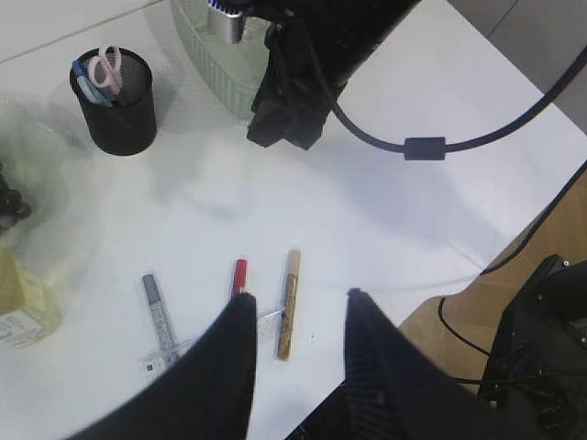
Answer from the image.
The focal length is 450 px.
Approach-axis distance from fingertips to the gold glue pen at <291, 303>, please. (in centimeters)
35.0

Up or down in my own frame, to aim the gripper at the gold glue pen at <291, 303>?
down

